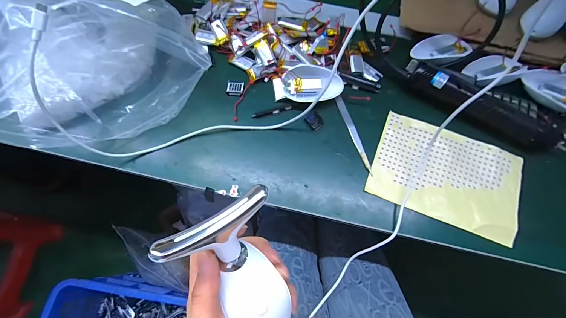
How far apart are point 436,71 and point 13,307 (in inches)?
49.69

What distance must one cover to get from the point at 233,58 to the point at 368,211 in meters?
0.286

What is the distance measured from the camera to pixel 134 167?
0.349 meters

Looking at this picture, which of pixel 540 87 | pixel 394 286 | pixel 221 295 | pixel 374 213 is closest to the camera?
pixel 221 295

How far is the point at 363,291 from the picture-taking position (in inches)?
17.14

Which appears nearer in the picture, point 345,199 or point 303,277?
point 345,199

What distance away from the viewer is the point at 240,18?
403 mm

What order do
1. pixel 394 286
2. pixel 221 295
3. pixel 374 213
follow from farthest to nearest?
pixel 394 286
pixel 374 213
pixel 221 295

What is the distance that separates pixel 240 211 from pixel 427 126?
300 mm

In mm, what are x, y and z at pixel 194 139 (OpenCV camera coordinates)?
(-120, -26, 360)

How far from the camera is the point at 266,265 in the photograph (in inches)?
8.55

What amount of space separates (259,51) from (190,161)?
179mm

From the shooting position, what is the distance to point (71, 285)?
0.660 metres

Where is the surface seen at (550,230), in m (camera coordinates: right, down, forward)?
(0.505, 0.135, 0.499)

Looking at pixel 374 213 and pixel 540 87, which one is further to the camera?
pixel 540 87

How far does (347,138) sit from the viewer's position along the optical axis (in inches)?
14.30

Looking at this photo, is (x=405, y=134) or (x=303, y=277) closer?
(x=405, y=134)

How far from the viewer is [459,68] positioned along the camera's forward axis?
380mm

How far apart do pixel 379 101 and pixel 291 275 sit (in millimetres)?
320

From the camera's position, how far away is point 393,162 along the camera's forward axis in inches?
13.88

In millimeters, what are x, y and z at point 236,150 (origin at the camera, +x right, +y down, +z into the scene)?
(-63, -11, 356)

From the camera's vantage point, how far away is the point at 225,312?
7.88 inches

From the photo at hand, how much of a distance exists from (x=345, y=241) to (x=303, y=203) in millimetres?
216
